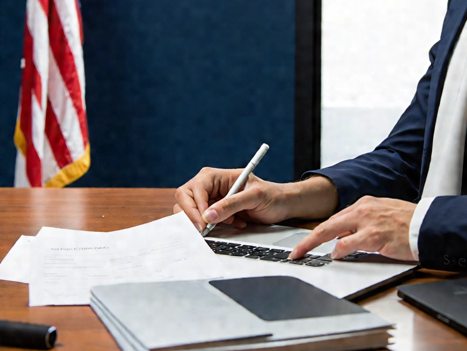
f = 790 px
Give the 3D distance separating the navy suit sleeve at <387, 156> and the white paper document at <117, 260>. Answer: approx. 65.9 cm
